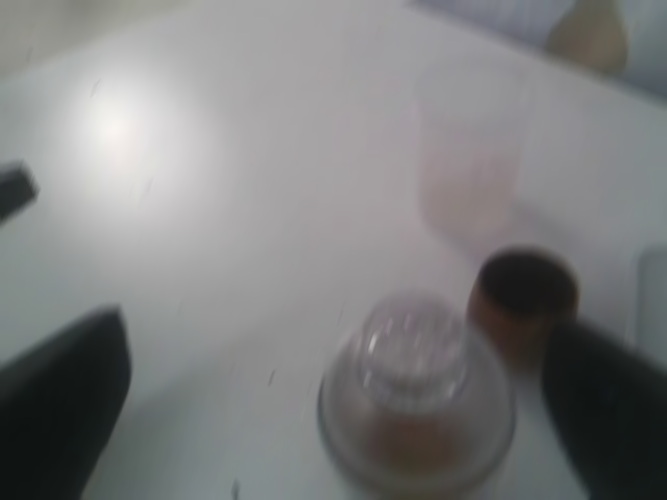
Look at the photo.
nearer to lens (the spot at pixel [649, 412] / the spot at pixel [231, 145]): the spot at pixel [649, 412]
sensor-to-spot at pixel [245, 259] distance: 50.9 cm
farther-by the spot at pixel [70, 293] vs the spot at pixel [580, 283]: 7.3 cm
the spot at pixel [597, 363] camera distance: 9.9 cm
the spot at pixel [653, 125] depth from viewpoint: 56.0 cm
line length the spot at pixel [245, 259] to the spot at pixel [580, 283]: 30.4 cm
